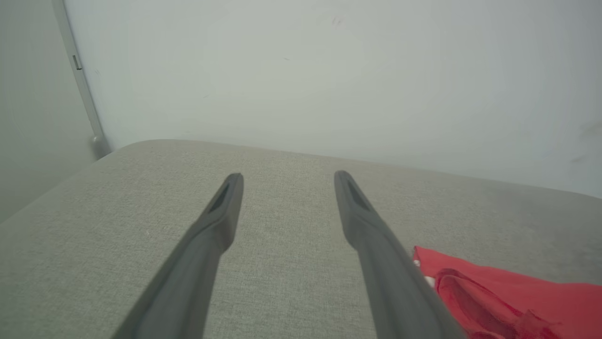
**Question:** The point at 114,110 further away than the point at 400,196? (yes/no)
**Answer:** yes

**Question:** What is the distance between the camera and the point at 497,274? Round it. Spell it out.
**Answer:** twenty-four centimetres

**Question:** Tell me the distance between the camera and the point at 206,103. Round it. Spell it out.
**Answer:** sixty-three centimetres

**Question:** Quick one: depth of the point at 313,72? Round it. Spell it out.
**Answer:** fifty-seven centimetres

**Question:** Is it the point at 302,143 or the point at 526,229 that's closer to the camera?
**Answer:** the point at 526,229

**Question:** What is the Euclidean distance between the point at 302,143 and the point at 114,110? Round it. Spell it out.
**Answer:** fifty-seven centimetres

